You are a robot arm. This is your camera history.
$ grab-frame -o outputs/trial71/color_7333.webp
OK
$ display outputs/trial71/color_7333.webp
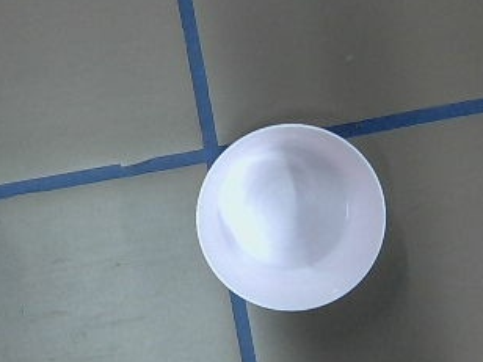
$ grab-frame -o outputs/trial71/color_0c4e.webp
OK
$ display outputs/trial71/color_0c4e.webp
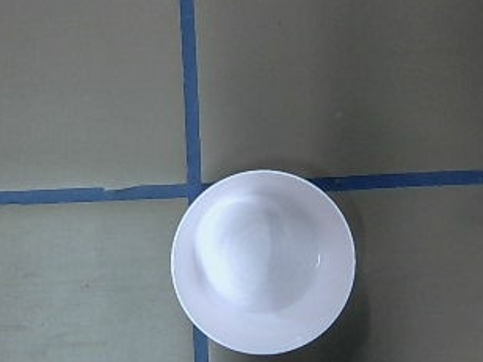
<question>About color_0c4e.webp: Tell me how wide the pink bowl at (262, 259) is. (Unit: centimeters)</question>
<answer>About 12.2 cm</answer>
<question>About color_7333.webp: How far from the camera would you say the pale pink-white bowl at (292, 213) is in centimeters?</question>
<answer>About 50.2 cm</answer>
